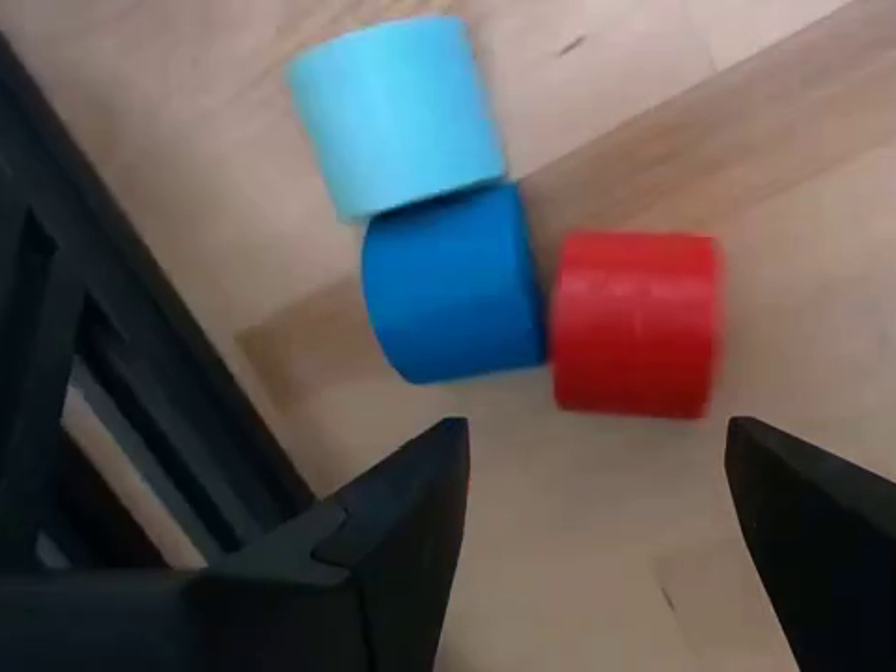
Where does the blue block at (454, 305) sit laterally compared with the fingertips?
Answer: left 0.025 meters
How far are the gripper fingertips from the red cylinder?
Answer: 0.028 meters
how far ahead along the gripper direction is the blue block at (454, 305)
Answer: 0.009 meters
